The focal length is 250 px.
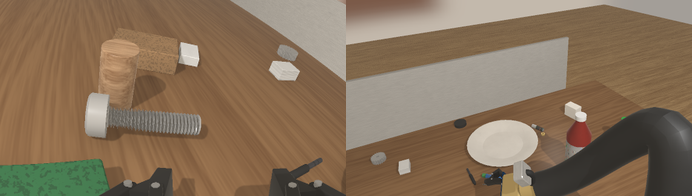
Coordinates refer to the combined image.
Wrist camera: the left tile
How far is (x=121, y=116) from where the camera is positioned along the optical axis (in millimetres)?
211

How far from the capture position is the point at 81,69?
296 millimetres

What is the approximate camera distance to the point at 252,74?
385 mm

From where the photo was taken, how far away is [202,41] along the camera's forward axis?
45.0 centimetres

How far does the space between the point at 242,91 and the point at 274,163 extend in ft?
0.426

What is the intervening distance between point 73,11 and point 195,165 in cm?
38.5

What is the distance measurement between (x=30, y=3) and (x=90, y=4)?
0.133m

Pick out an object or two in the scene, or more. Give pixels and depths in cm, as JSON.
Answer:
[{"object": "cylinder", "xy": [118, 72], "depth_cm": 21.8}, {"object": "plug", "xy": [305, 168], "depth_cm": 21.9}, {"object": "bolt", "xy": [135, 118], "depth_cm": 21.3}, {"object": "box", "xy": [152, 50], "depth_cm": 31.2}, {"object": "block", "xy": [188, 55], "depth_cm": 35.8}]

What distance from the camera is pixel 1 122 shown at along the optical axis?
0.197 meters

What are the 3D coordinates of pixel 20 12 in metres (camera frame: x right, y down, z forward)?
(-0.291, -0.147, 0.388)

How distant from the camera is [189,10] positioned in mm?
604

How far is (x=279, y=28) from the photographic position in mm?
968

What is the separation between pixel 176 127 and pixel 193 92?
0.098 m

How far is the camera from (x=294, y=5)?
34.46 inches

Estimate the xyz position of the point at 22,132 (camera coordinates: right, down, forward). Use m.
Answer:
(-0.135, 0.034, 0.197)
